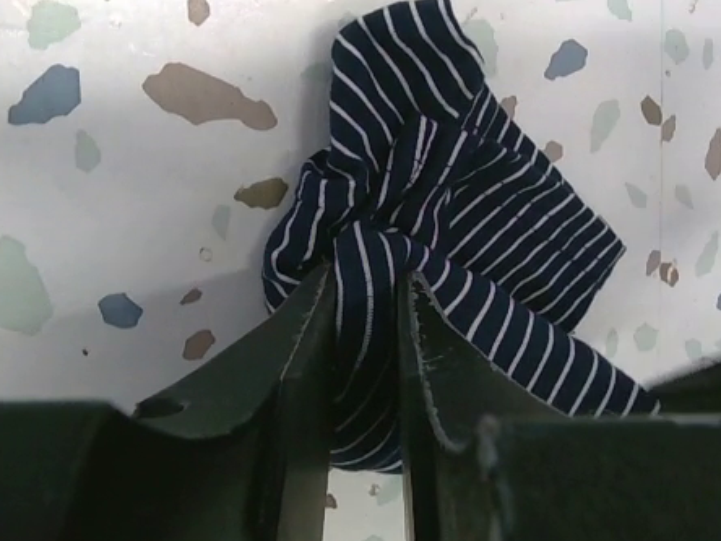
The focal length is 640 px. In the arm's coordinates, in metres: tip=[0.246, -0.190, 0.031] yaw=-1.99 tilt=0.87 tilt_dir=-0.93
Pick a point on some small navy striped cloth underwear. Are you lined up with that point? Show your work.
Small navy striped cloth underwear: pixel (431, 184)
Going straight down, the gripper lands at: (368, 285)
Offset right in the picture ~ 0.022 m
Offset up in the picture ~ 0.022 m
Picture right, in the arm's axes = (cos(yaw), sin(yaw)) = (cos(-1.99), sin(-1.99)) = (-0.407, -0.913)
Picture up, in the arm's axes = (-sin(yaw), cos(yaw)) = (0.913, -0.407)
Move = offset right * picture right + offset up * picture up = 0.022 * (-0.407, -0.913) + 0.022 * (0.913, -0.407) = (0.011, -0.029) m
Target = tip + move = (0.246, -0.190) + (0.011, -0.029) = (0.257, -0.219) m
Distance to move = sqrt(0.011**2 + (-0.029)**2) = 0.031 m
Lined up (within 0.02 m)? 0.031 >= 0.02, so no
